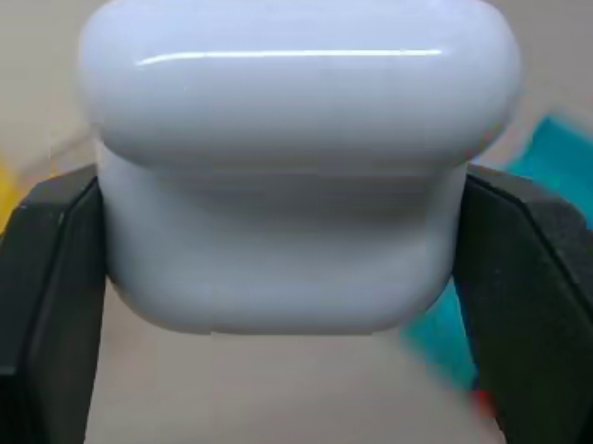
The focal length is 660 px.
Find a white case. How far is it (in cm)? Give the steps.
Pixel: (299, 149)
Endpoints: (99, 162), (466, 162)
Size in pixels = 466 - 99 = 367 px
Physical size ≈ 4.5 cm
Depth = focal length · physical size / size in pixels = 660 · 4.5 / 367 = 8.1 cm
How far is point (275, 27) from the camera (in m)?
0.073
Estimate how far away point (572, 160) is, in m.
0.332
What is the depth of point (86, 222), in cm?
8.3
